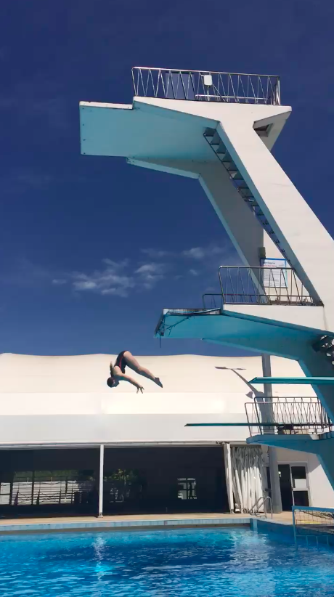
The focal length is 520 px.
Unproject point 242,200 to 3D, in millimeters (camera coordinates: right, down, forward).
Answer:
(1695, -2202, 11828)

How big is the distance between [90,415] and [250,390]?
6419mm

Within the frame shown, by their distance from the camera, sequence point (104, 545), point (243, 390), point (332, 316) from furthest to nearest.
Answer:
point (243, 390), point (104, 545), point (332, 316)

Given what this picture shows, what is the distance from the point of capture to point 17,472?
2219 cm

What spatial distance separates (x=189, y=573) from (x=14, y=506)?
1452 cm

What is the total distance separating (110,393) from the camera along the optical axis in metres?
18.7

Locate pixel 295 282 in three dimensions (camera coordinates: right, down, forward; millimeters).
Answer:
(2263, -274, 9211)

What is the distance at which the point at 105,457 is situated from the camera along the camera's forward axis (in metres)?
22.8

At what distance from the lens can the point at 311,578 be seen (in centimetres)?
845

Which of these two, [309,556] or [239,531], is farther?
[239,531]

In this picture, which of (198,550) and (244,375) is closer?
(198,550)

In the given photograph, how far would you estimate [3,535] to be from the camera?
566 inches

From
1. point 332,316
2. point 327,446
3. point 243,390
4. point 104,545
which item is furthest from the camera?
point 243,390

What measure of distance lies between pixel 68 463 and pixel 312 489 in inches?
416

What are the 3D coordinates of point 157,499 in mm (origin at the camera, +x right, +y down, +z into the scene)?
(-388, 8582, 22422)

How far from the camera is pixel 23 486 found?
73.1 ft

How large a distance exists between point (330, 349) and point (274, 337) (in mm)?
1023

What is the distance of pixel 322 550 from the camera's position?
11.0 meters

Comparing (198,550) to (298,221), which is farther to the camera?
(198,550)

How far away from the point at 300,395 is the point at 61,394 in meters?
8.98

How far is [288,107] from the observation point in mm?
11211

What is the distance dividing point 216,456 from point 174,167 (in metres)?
14.3

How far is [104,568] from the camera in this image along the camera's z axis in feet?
32.3
